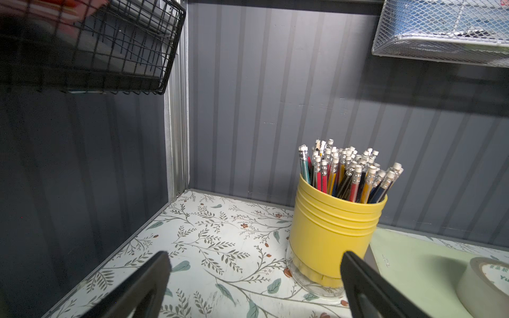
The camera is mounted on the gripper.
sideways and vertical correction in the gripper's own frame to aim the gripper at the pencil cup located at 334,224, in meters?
right: 0.099m, then down: 0.079m
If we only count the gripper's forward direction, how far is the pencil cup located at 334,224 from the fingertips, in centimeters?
9.9cm
